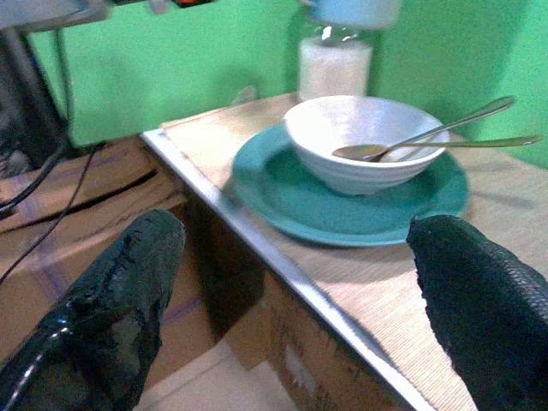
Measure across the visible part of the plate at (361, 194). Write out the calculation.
Actual size: about 20.5 cm
Edge pixels: (233, 172), (463, 212)
Size in pixels = sqrt((463 - 233)^2 + (212 - 172)^2) = 233 px
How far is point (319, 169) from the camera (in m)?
0.293
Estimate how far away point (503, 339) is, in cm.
6.4
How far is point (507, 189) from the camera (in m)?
0.346
